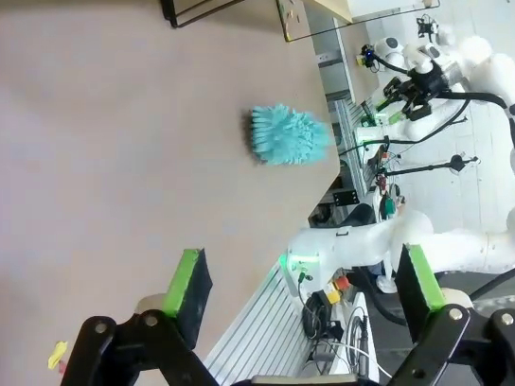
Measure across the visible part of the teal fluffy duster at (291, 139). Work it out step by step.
Real span ≈ 9.7 cm
Edge pixels: (291, 109), (291, 163)
Span in the image = 163 − 109 = 54 px
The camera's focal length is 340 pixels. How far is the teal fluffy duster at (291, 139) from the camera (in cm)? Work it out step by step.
Distance = focal length × real span ÷ span in the image = 340 × 9.7 ÷ 54 = 61.1 cm
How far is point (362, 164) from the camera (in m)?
2.110
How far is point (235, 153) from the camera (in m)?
0.518
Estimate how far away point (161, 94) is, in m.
0.383
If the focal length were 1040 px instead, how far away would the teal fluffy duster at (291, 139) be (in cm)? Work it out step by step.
Distance = focal length × real span ÷ span in the image = 1040 × 9.7 ÷ 54 = 186.8 cm
